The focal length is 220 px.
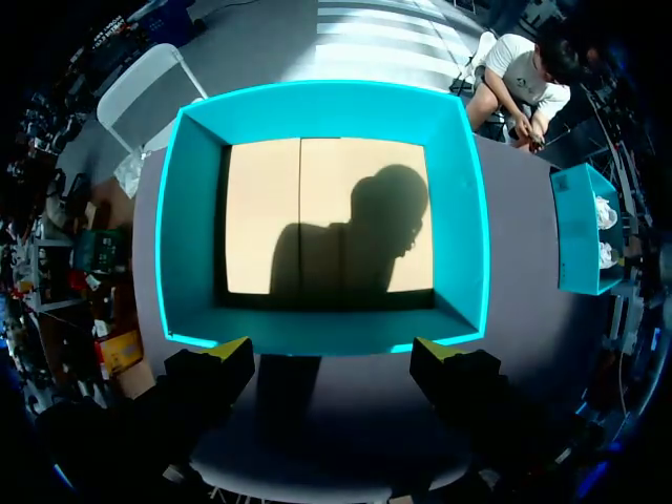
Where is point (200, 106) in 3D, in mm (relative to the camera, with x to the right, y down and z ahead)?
(-176, -198, 202)

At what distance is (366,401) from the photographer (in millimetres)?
340

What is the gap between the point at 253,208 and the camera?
33.0 centimetres

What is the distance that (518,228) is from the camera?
0.341 metres

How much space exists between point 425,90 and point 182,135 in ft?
1.033

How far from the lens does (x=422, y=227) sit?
0.334 metres

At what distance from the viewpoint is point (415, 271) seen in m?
0.334

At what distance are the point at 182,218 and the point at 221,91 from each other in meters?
1.524

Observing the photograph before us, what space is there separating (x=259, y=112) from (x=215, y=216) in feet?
0.593

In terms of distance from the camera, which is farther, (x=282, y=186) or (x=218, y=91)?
(x=218, y=91)

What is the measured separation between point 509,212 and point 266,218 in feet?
1.518

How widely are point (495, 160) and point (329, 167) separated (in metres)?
0.348

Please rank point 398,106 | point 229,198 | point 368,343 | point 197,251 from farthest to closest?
point 229,198 → point 197,251 → point 398,106 → point 368,343

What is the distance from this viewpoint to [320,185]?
1.089 feet

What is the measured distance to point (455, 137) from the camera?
0.744 feet

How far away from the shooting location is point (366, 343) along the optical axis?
0.211 meters

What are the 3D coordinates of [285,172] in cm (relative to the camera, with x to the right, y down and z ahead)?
(-7.8, -13.4, 33.0)

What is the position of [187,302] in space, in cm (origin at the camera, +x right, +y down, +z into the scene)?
(-19.6, 6.1, 24.7)

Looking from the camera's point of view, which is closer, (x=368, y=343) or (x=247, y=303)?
(x=368, y=343)

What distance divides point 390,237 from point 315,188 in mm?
138

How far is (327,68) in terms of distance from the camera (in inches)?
43.34

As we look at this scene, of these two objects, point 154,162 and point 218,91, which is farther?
point 218,91

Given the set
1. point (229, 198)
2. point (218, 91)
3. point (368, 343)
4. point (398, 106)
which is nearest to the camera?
point (368, 343)
